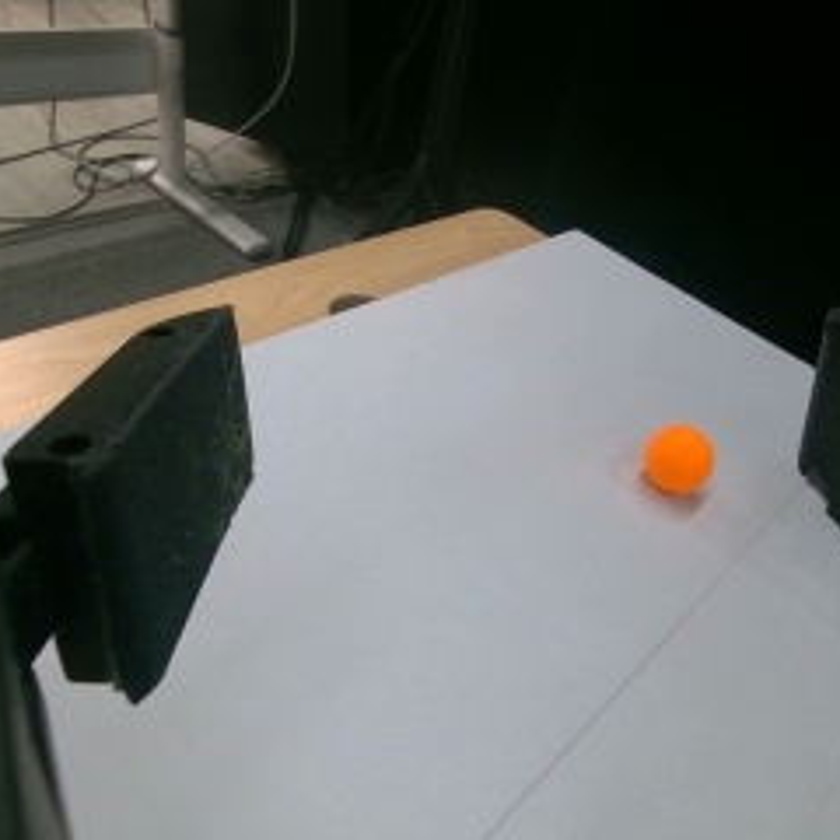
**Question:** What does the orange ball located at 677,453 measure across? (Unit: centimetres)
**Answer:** 3.7 cm

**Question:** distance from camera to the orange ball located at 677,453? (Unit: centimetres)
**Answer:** 43.3 cm

